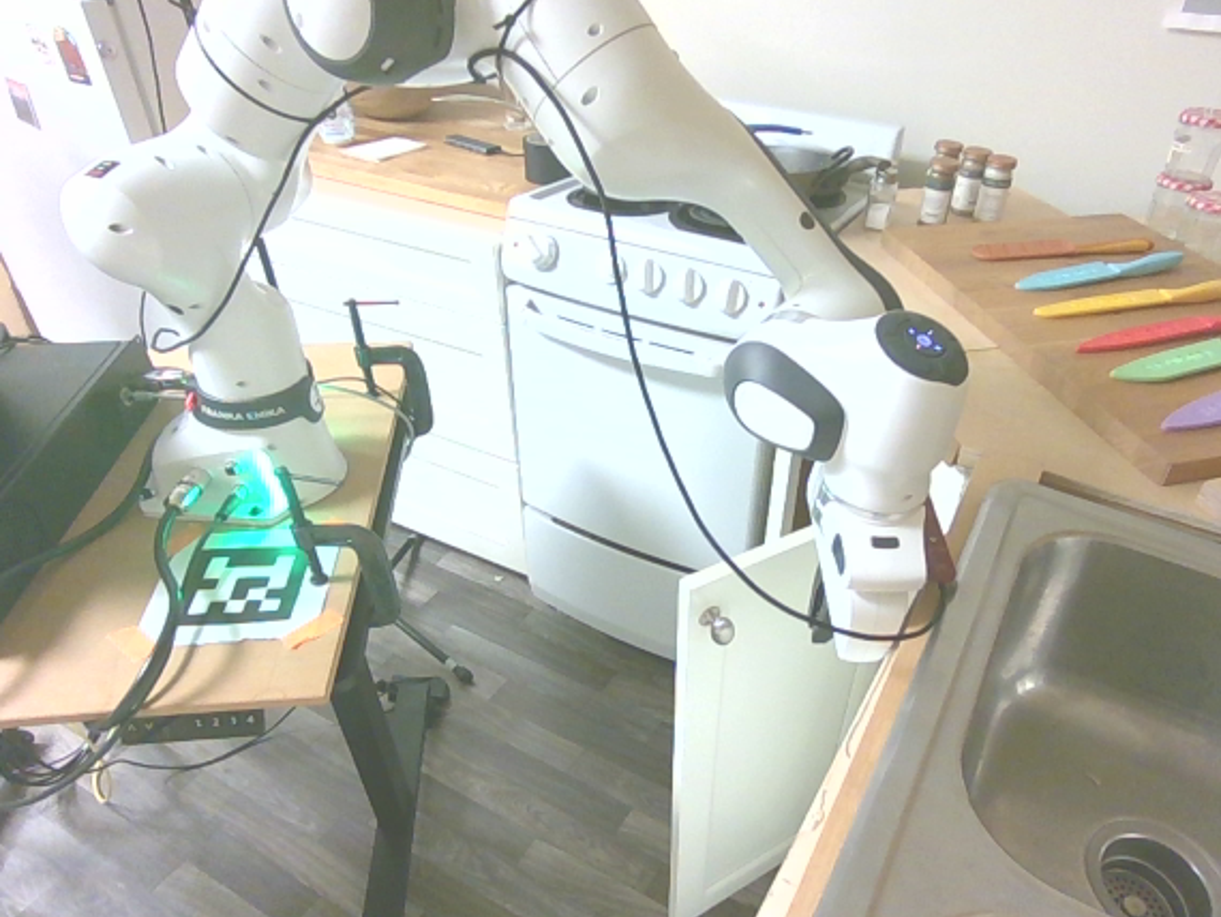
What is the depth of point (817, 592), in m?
0.792
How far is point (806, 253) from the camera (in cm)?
67.2
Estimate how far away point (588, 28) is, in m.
0.545
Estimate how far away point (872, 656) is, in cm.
67.2
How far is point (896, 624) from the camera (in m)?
0.649
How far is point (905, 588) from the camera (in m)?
0.630
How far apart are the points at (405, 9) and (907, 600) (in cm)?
53.4
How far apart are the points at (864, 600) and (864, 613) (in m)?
0.010
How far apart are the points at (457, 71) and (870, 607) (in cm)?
50.9
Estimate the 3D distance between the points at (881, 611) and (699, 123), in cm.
37.8
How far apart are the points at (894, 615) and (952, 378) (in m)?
0.191
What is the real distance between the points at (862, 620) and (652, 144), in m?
0.375
